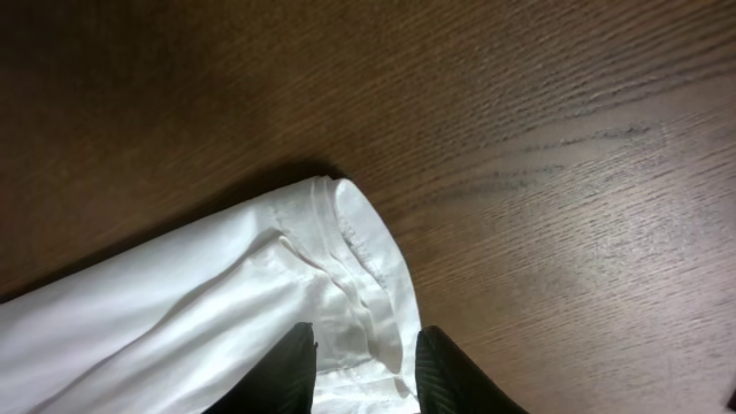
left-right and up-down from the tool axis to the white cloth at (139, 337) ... 12 centimetres left; 7 centimetres down.
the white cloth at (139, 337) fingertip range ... 16 centimetres.
